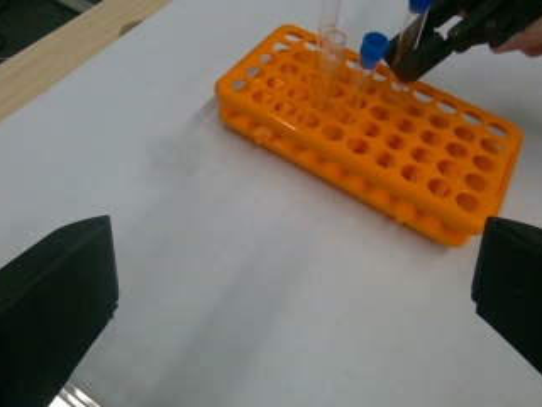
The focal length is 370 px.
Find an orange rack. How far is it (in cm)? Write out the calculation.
Pixel: (419, 155)
Endpoints: (237, 64), (503, 197)
Size in pixels = sqrt((503 - 237)**2 + (197 - 64)**2) = 297 px
Physical size ~ 23.9 cm
Depth = focal length * physical size / size in pixels = 370 * 23.9 / 297 = 29.8 cm
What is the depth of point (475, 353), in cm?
25.9
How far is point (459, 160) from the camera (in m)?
0.287
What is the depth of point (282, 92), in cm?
31.3
